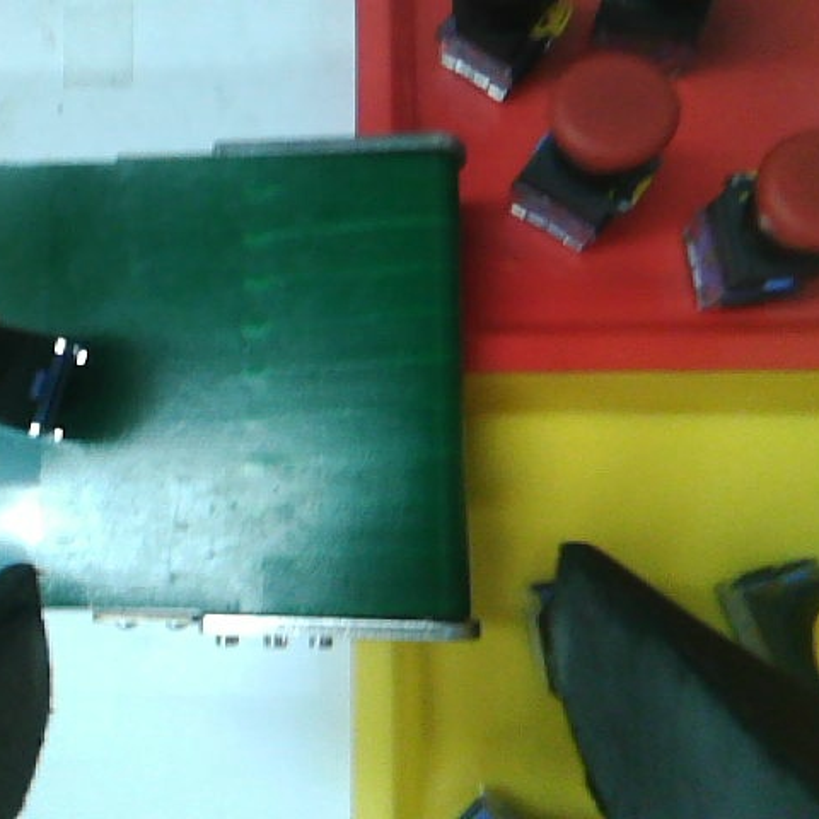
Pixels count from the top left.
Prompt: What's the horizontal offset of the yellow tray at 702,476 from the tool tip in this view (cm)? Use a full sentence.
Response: The side offset from the fingertips to the yellow tray at 702,476 works out to 14.3 centimetres right.

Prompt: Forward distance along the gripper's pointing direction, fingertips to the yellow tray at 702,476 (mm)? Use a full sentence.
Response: The yellow tray at 702,476 lies ahead of the gripper tips, along the gripper axis, by 177 millimetres.

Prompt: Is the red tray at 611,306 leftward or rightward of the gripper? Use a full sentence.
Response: The red tray at 611,306 is positioned to the gripper's right.

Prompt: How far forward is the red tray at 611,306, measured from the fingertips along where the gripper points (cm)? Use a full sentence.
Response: Counting only the direction the gripper points, the red tray at 611,306 is ahead of the jaw tips by 20.8 centimetres.

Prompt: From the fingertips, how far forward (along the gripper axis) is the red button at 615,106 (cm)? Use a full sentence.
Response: The remaining forward travel before the fingers are even with the red button at 615,106 is 16.9 centimetres.

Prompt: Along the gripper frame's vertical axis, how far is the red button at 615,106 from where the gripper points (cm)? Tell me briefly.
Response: Move 6.1 centimetres up.

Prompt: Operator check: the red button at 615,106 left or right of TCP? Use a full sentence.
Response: Relative to the end effector, the red button at 615,106 falls on the right.

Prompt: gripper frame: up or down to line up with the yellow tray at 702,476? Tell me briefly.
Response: It's down in the gripper's frame.

